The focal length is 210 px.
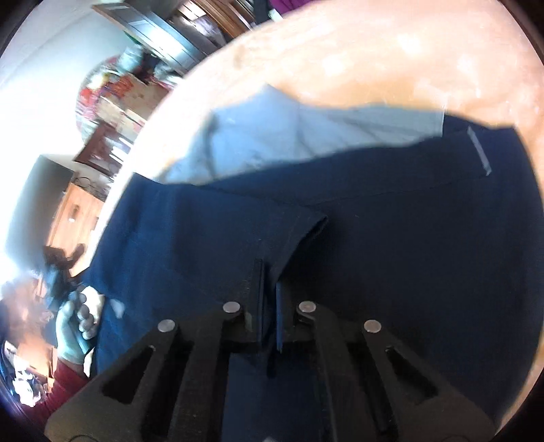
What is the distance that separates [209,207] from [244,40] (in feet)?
3.091

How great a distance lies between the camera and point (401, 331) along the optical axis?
7.9 cm

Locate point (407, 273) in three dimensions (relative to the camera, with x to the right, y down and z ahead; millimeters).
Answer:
(72, 28, 90)

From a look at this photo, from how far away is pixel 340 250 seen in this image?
11.7 centimetres

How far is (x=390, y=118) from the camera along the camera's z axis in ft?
0.453

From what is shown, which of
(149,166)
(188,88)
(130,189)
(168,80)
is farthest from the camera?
(168,80)

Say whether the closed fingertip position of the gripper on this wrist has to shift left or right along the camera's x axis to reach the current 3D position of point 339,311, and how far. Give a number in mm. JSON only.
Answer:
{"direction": "right", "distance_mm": 37}

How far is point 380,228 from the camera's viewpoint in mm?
108

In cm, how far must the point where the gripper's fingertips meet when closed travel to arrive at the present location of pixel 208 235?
8.1

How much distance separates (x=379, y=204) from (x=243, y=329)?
0.101 m

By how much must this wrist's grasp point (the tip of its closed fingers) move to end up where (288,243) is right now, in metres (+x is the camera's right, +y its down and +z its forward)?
(0.011, -0.021, 0.001)

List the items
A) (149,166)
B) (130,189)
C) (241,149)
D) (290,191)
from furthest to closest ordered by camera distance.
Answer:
1. (149,166)
2. (130,189)
3. (241,149)
4. (290,191)

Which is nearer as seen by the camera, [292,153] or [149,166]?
[292,153]

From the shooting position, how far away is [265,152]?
0.205 m

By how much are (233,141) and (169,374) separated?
0.239m

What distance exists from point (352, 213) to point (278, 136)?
4.66 inches

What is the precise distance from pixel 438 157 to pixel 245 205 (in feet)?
0.506

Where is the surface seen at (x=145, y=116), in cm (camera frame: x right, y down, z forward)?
(-98.2, -80.9, 132.5)

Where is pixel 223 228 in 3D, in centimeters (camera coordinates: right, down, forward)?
(-3.8, 0.8, 17.8)

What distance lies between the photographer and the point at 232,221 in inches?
6.94

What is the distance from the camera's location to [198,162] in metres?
0.270

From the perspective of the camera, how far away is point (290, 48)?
354 millimetres

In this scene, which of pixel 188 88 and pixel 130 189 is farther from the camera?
pixel 188 88

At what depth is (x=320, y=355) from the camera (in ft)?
0.179

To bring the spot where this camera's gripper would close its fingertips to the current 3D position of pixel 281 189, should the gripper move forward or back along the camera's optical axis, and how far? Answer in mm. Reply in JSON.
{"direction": "forward", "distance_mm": 39}

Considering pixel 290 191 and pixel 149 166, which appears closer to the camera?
pixel 290 191

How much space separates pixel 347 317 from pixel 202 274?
0.387ft
